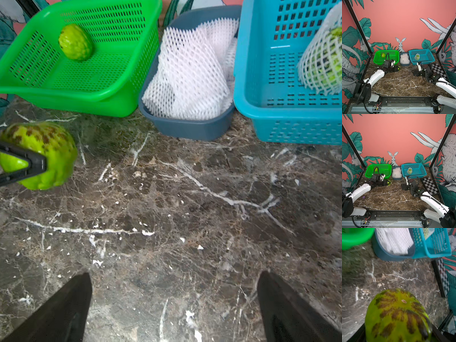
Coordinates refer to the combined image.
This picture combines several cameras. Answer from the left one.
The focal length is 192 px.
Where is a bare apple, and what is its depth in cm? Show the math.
Position in the image: (76, 43)
Endpoints: (62, 51), (89, 34)
Span in pixels = √((89 - 62)² + (51 - 34)²) = 32 px
Actual span ≈ 7.8 cm
Distance from the camera = focal length · actual span / span in pixels = 192 · 7.8 / 32 = 46.8 cm
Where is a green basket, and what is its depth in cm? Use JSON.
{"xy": [65, 95], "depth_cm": 33.0}
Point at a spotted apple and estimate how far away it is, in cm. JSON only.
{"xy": [51, 142], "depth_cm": 20.2}
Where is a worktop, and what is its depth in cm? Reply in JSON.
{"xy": [196, 207], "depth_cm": 30.1}
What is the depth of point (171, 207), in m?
0.312
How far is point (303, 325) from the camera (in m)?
0.063
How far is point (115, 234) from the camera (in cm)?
32.0
